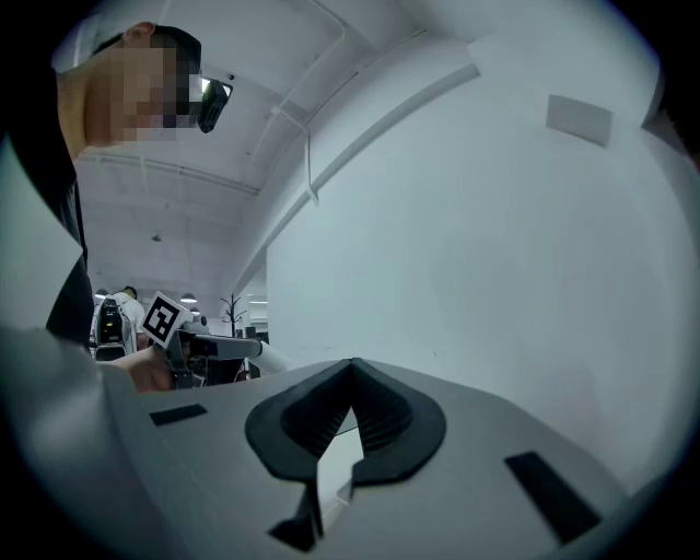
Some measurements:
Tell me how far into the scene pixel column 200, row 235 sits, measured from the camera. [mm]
3198 mm

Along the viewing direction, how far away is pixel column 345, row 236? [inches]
33.7 in

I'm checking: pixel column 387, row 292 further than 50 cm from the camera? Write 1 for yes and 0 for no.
1

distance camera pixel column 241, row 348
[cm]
20.2 cm

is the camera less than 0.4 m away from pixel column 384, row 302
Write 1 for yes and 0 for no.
0

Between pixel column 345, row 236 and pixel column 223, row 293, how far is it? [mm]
5678 mm

